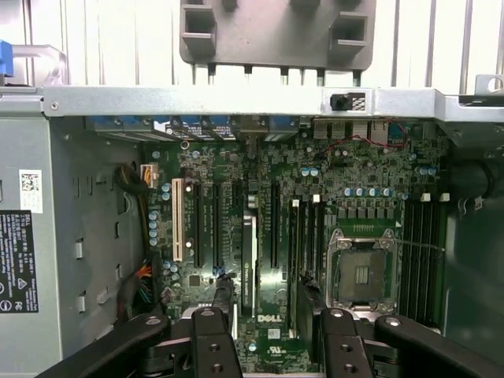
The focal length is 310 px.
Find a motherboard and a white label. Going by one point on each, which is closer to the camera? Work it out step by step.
Motherboard: at (335, 204), depth ≈ 33.1 cm
White label: at (30, 179), depth ≈ 18.2 cm
Comparison: 18.2 < 33.1
Closer to the camera: white label
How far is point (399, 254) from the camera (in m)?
0.34
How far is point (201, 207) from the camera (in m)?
0.33
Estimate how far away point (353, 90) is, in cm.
17.6
